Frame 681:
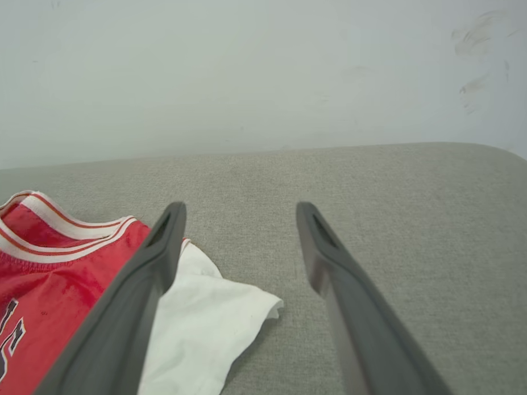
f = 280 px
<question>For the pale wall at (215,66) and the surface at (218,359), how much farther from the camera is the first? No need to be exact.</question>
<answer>34 cm</answer>
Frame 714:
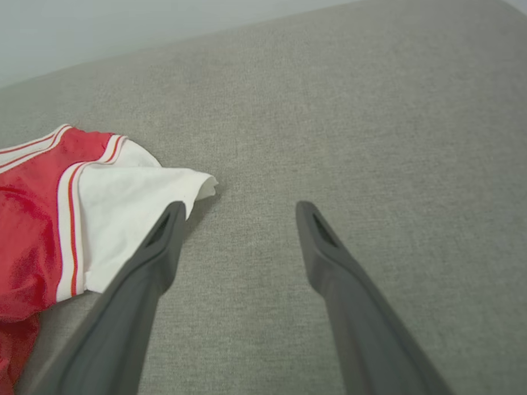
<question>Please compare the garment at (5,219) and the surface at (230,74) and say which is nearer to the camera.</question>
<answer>the garment at (5,219)</answer>
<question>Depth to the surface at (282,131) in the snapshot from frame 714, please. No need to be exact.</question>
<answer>24 cm</answer>
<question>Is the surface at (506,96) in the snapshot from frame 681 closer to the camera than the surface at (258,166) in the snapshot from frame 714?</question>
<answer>nope</answer>
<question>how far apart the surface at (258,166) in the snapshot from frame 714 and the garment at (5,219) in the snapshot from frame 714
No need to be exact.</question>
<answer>21 cm</answer>
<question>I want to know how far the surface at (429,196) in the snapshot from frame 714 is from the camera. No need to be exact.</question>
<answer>20 cm</answer>
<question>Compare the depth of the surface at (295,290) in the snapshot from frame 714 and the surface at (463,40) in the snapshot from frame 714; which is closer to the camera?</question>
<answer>the surface at (295,290) in the snapshot from frame 714</answer>
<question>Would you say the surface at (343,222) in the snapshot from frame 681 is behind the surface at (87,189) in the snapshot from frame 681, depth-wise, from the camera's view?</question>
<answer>nope</answer>
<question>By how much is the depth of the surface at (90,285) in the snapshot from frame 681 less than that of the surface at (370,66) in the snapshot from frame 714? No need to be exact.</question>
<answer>5 cm</answer>
